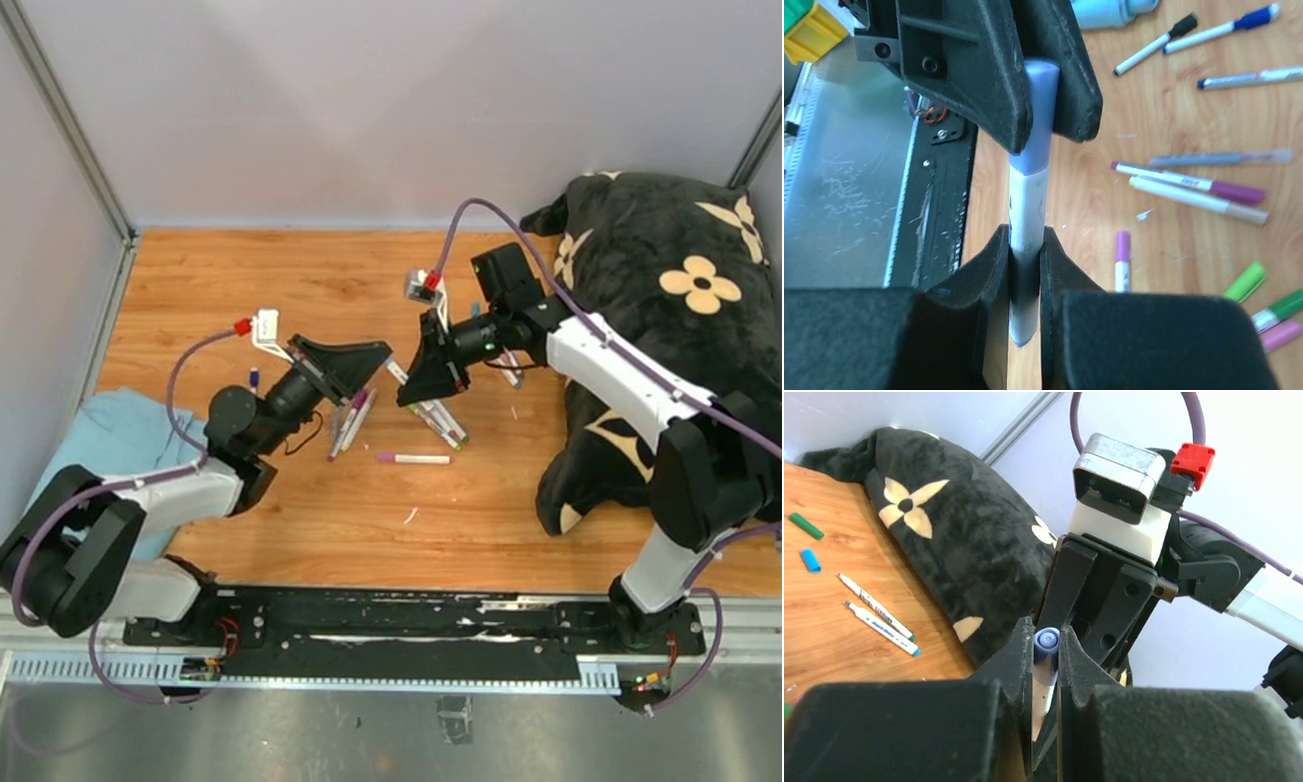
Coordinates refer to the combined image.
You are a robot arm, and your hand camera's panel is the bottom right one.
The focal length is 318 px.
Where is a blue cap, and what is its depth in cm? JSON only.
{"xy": [811, 560], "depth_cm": 39.1}
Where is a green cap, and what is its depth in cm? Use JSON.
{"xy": [806, 526], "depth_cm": 42.2}
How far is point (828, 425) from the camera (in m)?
0.513
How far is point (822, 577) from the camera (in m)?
0.397
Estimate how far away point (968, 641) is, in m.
0.498
